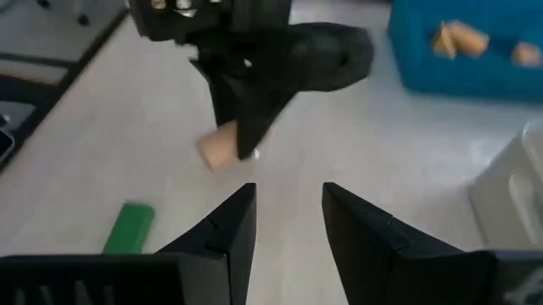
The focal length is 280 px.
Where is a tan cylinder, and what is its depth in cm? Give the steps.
Position in the image: (217, 144)
Opposite edges: (201, 156), (236, 140)
Size in pixels = sqrt((236 - 201)^2 + (156 - 140)^2) = 38 px
Physical size: about 3.2 cm
Depth = focal length * physical size / size in pixels = 280 * 3.2 / 38 = 23.6 cm
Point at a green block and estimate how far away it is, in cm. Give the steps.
Position in the image: (125, 242)
Opposite edges: (114, 225), (146, 236)
Size in pixels = sqrt((146 - 114)^2 + (236 - 225)^2) = 34 px
Physical size: about 2.7 cm
Depth = focal length * physical size / size in pixels = 280 * 2.7 / 34 = 22.2 cm
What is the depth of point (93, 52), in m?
0.370
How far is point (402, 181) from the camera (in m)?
0.277
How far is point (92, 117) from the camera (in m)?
0.305
